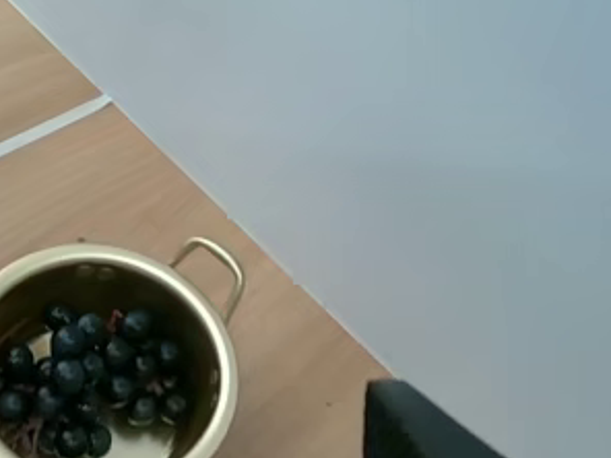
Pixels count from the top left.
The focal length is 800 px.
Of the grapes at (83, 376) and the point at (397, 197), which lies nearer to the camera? The grapes at (83, 376)
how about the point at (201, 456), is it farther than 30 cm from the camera Yep
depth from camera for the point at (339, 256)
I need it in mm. 600 mm
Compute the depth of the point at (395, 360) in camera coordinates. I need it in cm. 61.4 cm
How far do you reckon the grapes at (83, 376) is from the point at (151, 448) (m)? 0.077 m
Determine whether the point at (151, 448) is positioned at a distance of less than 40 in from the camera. Yep
